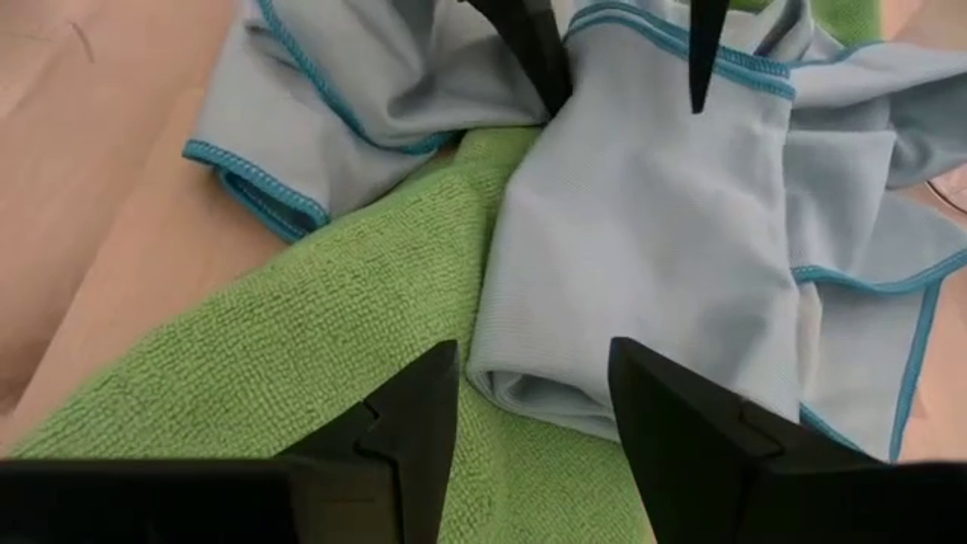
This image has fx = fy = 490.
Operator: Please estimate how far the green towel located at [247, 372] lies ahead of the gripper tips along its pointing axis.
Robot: Roughly 17 millimetres
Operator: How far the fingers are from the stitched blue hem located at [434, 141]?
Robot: Roughly 120 millimetres
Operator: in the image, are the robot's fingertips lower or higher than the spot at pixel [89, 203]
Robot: Lower
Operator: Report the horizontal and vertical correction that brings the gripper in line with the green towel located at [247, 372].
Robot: 75 millimetres left; 15 millimetres down
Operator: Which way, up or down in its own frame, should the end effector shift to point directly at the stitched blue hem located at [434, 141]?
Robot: Up
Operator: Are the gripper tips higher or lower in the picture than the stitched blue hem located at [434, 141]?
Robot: Lower
